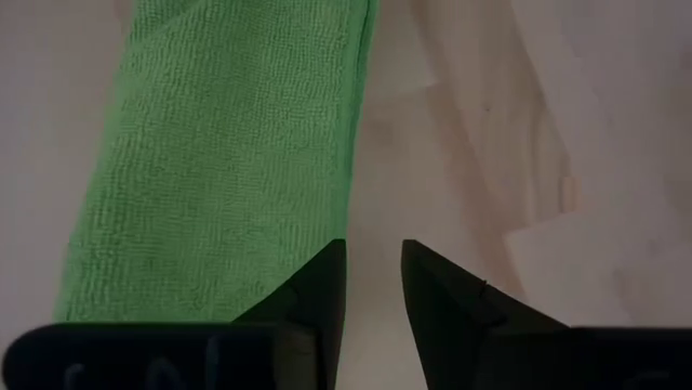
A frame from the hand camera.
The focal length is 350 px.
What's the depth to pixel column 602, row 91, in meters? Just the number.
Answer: 0.178
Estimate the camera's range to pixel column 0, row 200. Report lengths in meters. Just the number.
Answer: 0.144
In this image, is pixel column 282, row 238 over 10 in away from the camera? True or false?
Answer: False.
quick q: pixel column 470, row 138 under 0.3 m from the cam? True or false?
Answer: True.
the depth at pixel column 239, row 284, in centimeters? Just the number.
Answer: 14.4
